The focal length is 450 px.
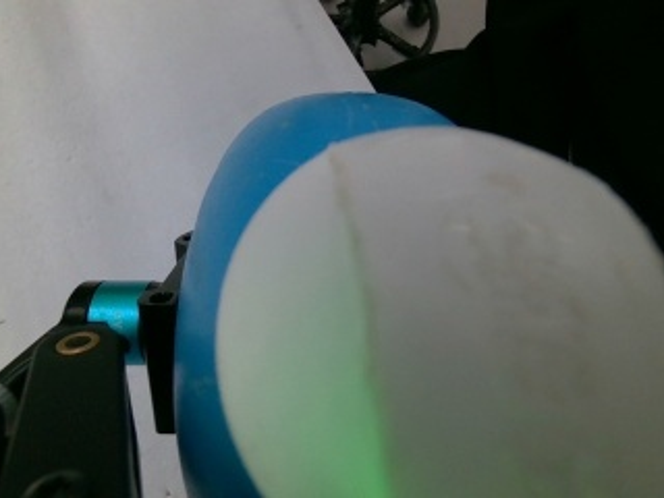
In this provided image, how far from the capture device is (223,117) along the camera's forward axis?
9.62 inches

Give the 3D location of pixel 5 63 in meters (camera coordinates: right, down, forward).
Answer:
(-0.182, -0.104, 0.240)

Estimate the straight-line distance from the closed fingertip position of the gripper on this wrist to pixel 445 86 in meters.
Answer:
0.319

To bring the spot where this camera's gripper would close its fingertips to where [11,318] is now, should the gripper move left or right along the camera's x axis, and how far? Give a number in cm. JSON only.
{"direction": "left", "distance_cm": 15.5}

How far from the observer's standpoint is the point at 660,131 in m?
0.292

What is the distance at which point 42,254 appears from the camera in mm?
214

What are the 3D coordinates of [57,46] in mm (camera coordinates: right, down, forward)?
(-156, -115, 246)

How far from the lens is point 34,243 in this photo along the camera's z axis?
215 millimetres

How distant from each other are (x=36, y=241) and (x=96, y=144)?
2.33 inches

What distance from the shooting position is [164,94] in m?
0.245

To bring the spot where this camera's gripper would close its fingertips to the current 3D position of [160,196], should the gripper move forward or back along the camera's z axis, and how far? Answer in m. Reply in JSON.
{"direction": "forward", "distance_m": 0.114}

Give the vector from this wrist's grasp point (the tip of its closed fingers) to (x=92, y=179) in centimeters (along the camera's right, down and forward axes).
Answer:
(-12.8, -4.4, 11.3)

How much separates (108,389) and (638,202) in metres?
0.348

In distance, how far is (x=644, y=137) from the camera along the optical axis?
0.981 ft

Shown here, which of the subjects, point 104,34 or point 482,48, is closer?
point 104,34

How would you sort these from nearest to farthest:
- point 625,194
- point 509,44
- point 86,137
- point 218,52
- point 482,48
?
point 86,137 < point 218,52 < point 625,194 < point 509,44 < point 482,48

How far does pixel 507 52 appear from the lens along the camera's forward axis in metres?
0.349

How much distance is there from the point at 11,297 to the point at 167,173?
9.6 cm

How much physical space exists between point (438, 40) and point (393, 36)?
0.135 metres

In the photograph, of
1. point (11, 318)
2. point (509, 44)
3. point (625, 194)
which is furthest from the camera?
point (509, 44)

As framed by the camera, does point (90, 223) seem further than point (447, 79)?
No

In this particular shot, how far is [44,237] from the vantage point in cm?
21.6

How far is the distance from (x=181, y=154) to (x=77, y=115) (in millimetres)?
62

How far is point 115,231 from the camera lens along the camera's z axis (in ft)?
0.724

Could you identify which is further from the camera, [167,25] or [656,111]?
[656,111]

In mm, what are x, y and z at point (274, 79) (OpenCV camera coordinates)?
(-33, -96, 254)

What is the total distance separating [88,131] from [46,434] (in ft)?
0.713
